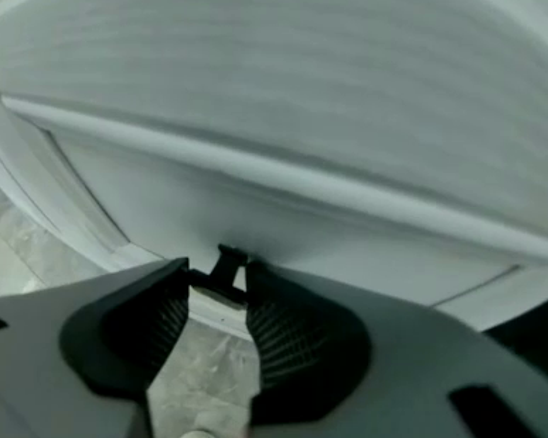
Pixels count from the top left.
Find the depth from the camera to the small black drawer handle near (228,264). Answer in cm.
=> around 10.6 cm
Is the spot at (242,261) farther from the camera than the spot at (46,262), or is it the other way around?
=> the spot at (46,262)
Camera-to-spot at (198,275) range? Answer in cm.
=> around 9.8 cm
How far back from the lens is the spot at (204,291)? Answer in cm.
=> around 9.9 cm
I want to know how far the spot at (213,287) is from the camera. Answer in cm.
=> around 9.8 cm
